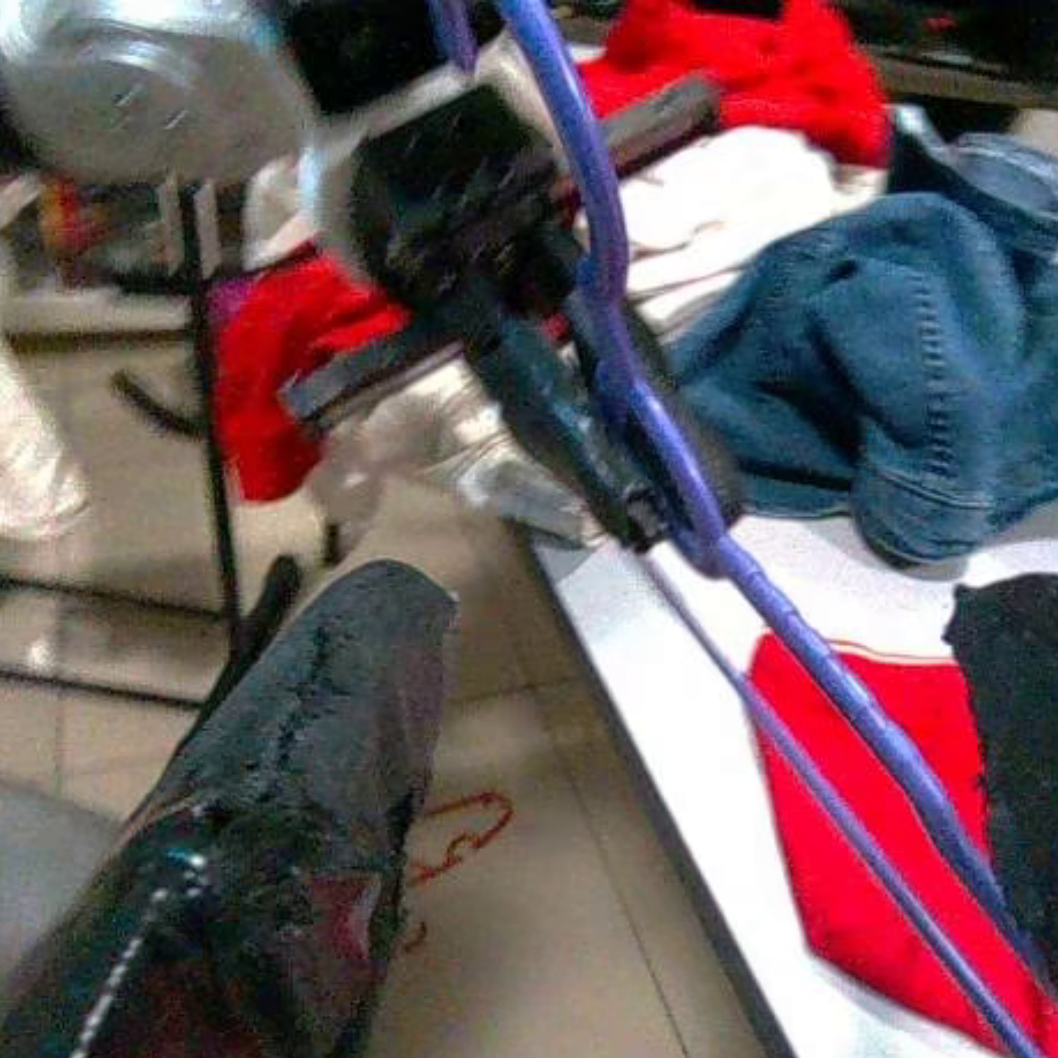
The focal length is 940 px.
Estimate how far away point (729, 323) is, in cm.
45.7
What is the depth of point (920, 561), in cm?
42.2
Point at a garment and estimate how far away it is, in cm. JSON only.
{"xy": [791, 70], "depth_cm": 58.4}
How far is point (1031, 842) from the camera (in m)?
0.083
